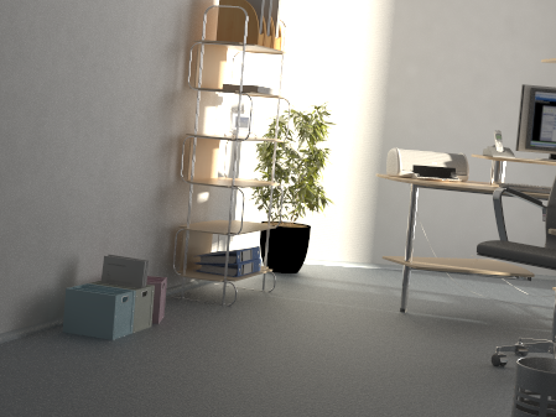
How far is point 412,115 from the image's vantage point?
25.3 ft

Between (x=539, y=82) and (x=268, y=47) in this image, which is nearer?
(x=268, y=47)

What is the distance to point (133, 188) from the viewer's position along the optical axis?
5.51 meters

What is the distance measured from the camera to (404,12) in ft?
25.0

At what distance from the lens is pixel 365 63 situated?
7.63 meters

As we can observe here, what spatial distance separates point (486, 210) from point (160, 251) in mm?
2880

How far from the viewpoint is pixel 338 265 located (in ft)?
25.3

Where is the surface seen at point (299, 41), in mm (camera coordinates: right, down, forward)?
(146, -1156, 7559)

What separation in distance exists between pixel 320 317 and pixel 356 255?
211 centimetres

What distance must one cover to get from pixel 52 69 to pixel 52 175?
458 millimetres

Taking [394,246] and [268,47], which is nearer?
[268,47]

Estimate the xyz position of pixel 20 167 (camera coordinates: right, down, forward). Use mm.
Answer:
(-1064, -170, 4550)

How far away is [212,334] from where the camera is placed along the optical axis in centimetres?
503

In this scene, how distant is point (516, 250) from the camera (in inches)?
185

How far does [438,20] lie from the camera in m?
7.66

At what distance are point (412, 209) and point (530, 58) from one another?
2323 millimetres

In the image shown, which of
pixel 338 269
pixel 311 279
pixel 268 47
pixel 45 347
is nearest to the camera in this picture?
pixel 45 347

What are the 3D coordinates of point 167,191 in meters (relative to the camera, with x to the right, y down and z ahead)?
(-0.59, -0.09, 5.88)

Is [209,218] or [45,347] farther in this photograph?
[209,218]

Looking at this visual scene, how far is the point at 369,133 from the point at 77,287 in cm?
333

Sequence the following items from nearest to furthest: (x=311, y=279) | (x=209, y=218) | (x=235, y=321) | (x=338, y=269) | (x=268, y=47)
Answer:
(x=235, y=321) → (x=268, y=47) → (x=209, y=218) → (x=311, y=279) → (x=338, y=269)

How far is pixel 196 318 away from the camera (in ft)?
17.6

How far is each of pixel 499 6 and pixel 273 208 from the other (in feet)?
7.03
